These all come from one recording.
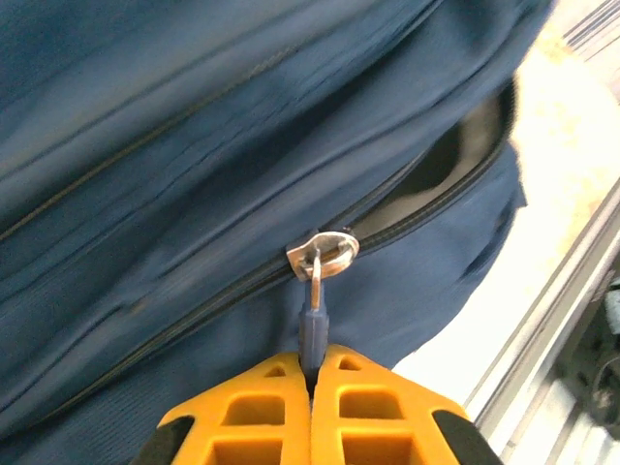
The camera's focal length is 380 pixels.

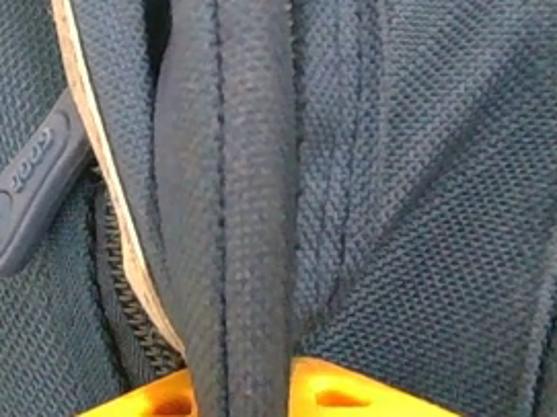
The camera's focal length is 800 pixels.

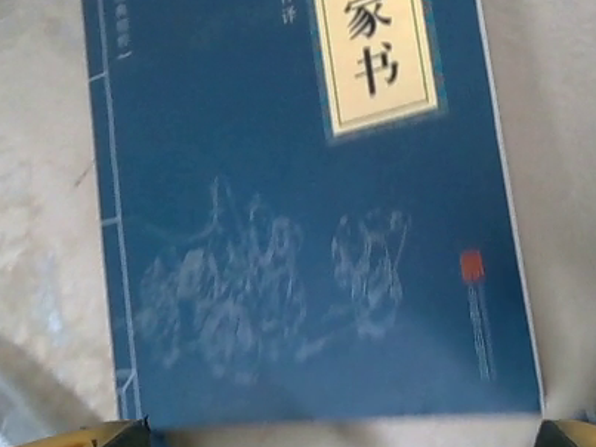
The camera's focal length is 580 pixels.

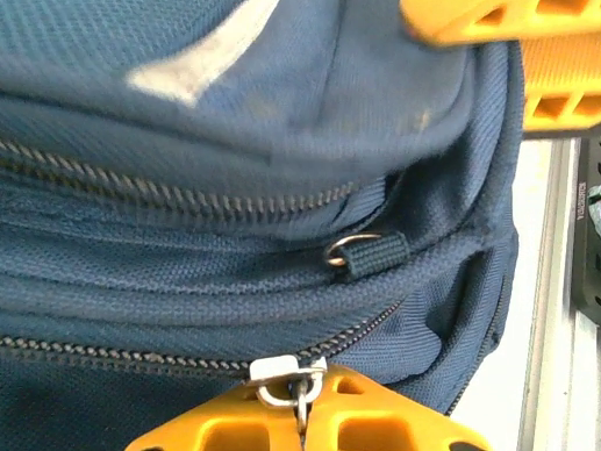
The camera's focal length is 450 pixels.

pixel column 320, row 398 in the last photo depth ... 7.7 cm
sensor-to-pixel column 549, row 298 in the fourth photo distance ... 31.3 cm
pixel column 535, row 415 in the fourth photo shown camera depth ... 26.3 cm
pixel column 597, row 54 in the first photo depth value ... 48.8 cm
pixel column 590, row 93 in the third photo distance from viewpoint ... 14.4 cm
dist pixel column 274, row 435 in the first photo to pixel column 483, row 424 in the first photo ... 24.2 cm
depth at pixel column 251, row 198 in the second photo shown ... 6.9 cm
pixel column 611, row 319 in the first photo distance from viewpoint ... 30.4 cm
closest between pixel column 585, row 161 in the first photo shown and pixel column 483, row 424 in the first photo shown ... pixel column 483, row 424 in the first photo shown
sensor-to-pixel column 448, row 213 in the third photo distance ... 14.3 cm
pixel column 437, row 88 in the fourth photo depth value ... 8.8 cm
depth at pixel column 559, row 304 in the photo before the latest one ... 14.3 cm
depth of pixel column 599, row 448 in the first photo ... 27.0 cm
